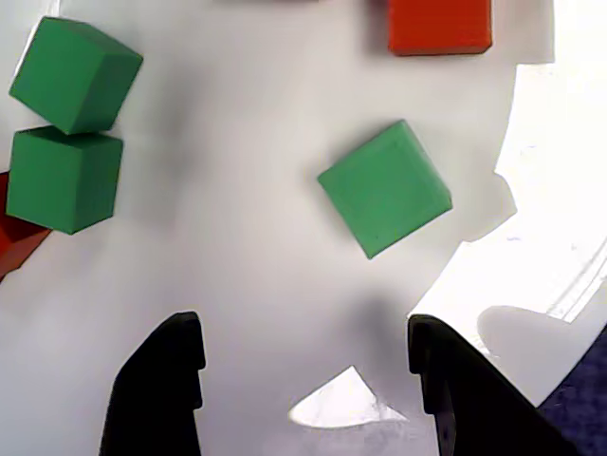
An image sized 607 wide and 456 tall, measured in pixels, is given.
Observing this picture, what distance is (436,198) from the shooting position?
0.118 meters

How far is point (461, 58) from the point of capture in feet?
0.403

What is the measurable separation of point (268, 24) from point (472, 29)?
0.175 ft

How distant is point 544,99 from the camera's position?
124 millimetres

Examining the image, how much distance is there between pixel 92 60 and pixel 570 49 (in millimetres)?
125

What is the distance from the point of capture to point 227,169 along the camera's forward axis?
0.138 m

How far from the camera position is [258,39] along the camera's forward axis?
0.128m

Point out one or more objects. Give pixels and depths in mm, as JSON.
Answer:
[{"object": "green cube", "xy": [384, 188], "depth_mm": 121}]

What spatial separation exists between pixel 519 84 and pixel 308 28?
0.056m

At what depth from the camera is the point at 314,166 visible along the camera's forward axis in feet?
0.440

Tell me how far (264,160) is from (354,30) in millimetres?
42

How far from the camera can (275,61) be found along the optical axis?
0.129 metres

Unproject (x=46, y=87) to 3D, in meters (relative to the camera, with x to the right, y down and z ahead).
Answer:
(-0.079, -0.037, 0.113)

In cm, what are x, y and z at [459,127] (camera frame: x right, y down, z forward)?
(3.0, -2.5, 12.9)

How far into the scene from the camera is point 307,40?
127mm
